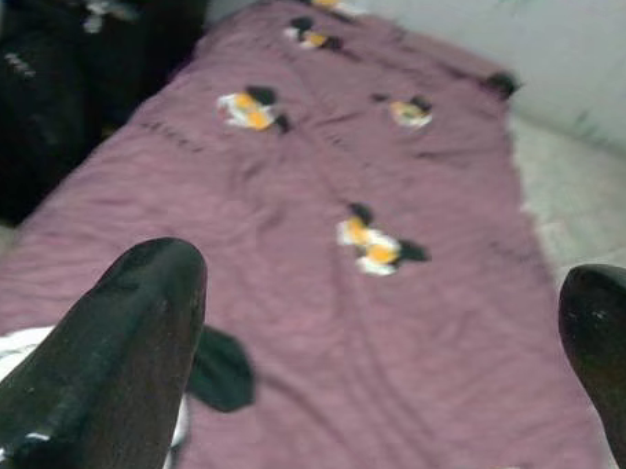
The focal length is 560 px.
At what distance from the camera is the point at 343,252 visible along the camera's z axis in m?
0.69

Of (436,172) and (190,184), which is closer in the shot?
(190,184)

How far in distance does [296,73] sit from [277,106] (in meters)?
0.16

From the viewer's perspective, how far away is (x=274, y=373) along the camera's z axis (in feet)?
1.67

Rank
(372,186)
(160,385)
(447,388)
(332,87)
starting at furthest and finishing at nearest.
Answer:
1. (332,87)
2. (372,186)
3. (447,388)
4. (160,385)

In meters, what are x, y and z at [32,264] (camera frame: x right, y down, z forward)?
(-0.260, 0.029, 0.537)

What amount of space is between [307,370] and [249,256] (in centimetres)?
16.4

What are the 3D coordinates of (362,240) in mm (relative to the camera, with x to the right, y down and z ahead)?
(65, 8, 727)

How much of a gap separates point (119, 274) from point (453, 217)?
79.7 cm

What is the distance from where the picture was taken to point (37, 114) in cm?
106.2

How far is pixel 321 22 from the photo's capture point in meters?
1.28

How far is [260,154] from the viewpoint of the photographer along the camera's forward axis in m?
0.82

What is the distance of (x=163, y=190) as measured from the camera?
684 mm

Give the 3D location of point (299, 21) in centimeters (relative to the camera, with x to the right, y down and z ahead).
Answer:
(-2.9, -47.6, 126.2)

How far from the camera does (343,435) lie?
47.3 cm

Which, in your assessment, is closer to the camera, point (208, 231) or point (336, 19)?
point (208, 231)

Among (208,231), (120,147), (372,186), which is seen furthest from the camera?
(372,186)

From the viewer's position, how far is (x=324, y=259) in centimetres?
66.6

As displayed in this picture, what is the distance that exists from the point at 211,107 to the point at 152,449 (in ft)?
2.78

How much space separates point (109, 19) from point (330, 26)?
468 millimetres

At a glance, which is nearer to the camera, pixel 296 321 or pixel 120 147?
pixel 296 321

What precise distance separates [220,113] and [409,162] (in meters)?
0.32

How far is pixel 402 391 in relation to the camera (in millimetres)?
535
